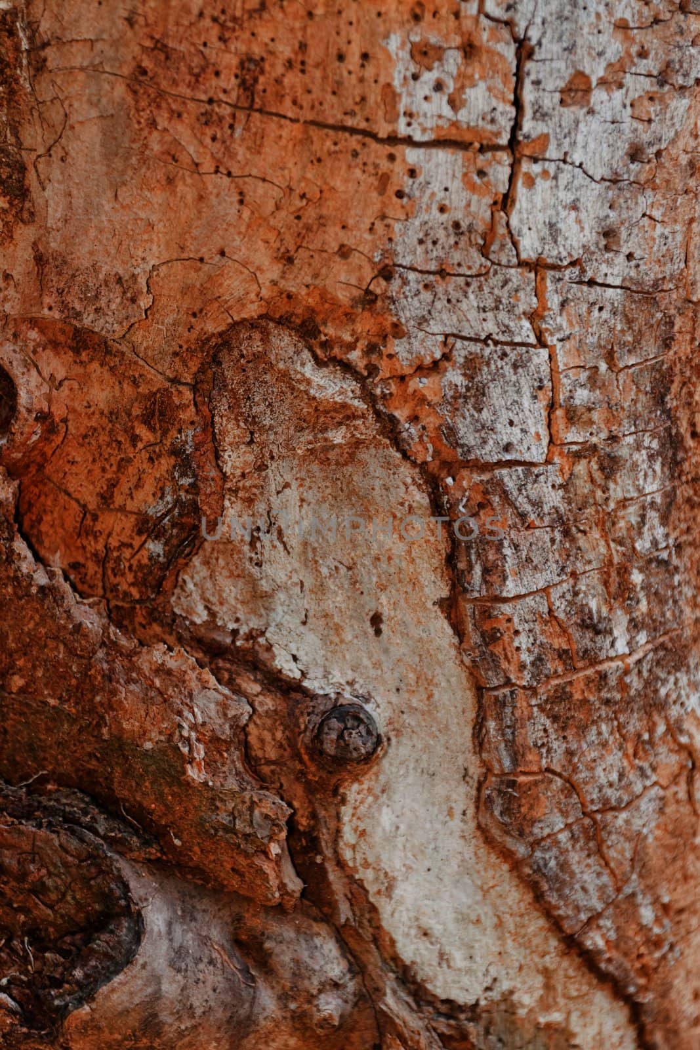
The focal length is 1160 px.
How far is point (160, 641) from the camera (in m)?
0.375
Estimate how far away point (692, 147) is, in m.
0.360
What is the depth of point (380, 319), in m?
0.353
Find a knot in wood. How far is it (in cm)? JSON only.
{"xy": [348, 735], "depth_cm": 36.4}
